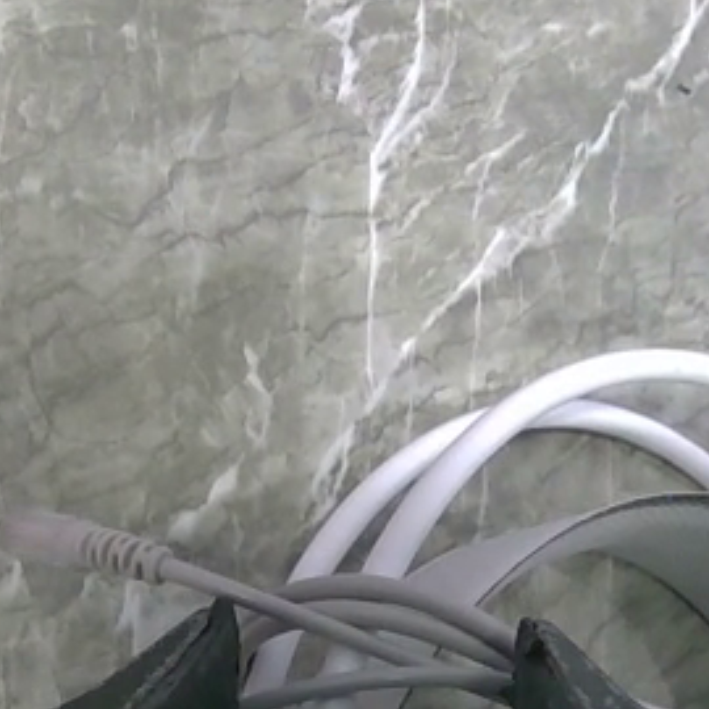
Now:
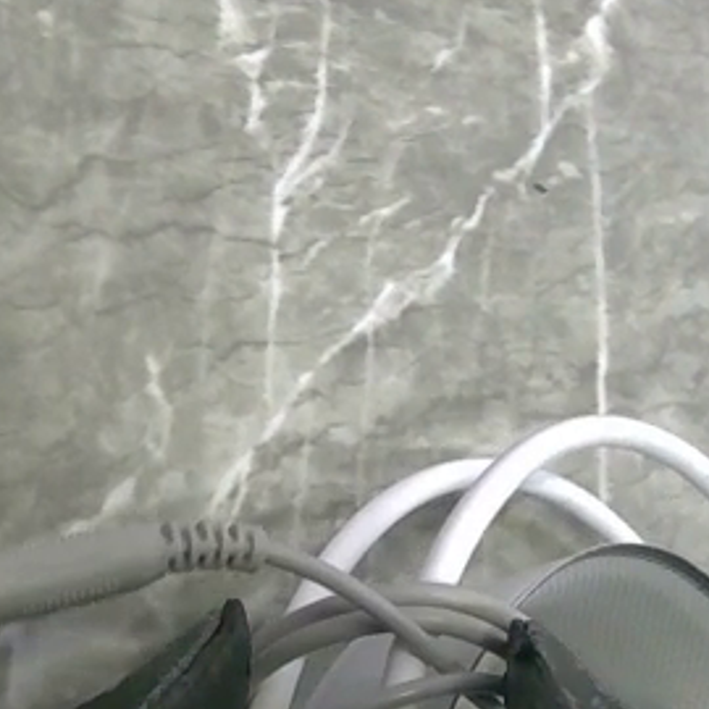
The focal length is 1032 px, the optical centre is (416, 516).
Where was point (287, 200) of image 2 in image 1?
[385, 164]
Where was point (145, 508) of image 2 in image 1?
[249, 493]
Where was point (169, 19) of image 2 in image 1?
[253, 0]
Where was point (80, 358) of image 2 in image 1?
[180, 361]
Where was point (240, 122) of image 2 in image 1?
[331, 92]
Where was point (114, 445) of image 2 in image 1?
[216, 438]
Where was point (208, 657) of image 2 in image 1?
on the gripper
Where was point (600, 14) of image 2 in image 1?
out of view
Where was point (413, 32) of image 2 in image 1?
out of view
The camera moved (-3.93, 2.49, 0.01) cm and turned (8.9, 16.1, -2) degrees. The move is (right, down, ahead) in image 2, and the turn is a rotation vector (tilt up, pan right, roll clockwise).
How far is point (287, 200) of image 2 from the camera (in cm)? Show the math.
Match in image 1: (385, 164)
Lens distortion: small
With the camera's turn undone = (385, 164) rotated by (-8.9, -16.1, 2) degrees = (101, 318)
Disparity in x = 101 − 287 = -186 px
Pixels from centre = 101 − 416 = -315 px
Depth = (focal length × move right − pixels from centre × move ahead) ÷ disparity = (1032 × (-3.93) − (-315) × 0.01) ÷ (-186) = (-4055.76 − (-3.15)) ÷ (-186) = -4052.61 ÷ (-186) = 21.8 cm
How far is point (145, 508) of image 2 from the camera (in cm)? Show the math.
Match in image 1: (249, 493)
Lens distortion: small
With the camera's turn undone = (249, 493) rotated by (-8.9, -16.1, 2) degrees = (-77, 649)
Disparity in x = -77 − 145 = -222 px
Pixels from centre = -77 − 416 = -493 px
Depth = (focal length × move right − pixels from centre × move ahead) ÷ disparity = (1032 × (-3.93) − (-493) × 0.01) ÷ (-222) = (-4055.76 − (-4.93)) ÷ (-222) = -4050.83 ÷ (-222) = 18.2 cm
